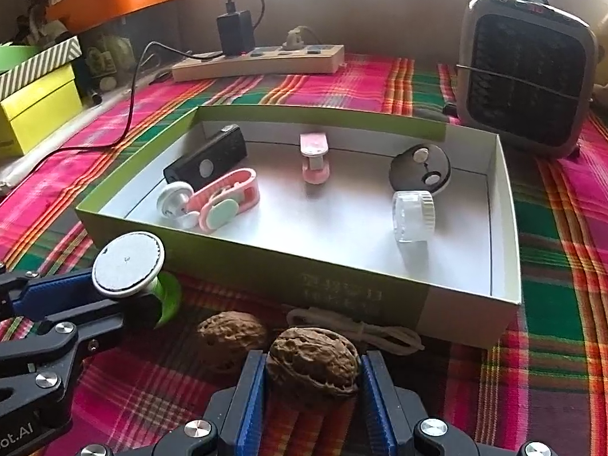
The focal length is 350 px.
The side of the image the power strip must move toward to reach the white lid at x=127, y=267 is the left.
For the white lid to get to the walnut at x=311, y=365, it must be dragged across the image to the right.
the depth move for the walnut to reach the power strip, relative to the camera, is farther
